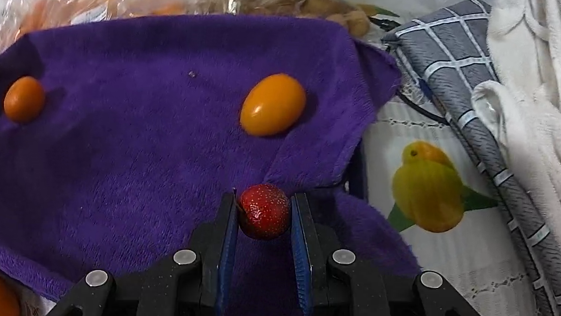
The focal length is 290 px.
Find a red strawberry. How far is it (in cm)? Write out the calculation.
Location: (264, 211)
Endpoints: (264, 184), (264, 240)
Size in the image = 240 - 184 = 56 px
True size ≈ 2.3 cm
Depth = focal length * true size / size in the image = 290 * 2.3 / 56 = 11.9 cm
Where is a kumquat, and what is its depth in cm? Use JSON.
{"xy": [272, 104], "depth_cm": 15.8}
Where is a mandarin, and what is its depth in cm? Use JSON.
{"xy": [24, 99], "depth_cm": 17.2}
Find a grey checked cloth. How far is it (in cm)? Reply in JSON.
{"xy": [493, 137], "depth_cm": 13.3}
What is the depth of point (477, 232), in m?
0.127
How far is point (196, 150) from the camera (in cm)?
16.6
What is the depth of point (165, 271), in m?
0.069
